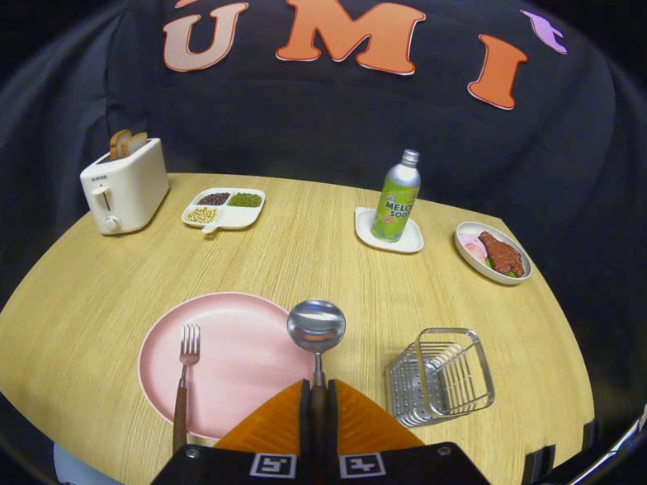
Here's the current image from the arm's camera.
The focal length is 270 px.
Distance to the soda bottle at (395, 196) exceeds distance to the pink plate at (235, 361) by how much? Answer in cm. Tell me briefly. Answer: About 17.6cm.
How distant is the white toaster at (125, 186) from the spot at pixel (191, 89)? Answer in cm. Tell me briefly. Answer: Roughly 45.5cm in a straight line.
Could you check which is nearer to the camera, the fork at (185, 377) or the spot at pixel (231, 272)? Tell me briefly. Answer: I'd say the fork at (185, 377).
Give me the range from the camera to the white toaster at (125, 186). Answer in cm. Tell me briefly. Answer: The white toaster at (125, 186) sits about 37.3cm away.
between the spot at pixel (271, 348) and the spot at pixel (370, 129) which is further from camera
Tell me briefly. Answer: That would be the spot at pixel (370, 129).
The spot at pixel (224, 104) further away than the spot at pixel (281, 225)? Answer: yep
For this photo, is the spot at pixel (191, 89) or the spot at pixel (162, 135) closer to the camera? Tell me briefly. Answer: The spot at pixel (191, 89).
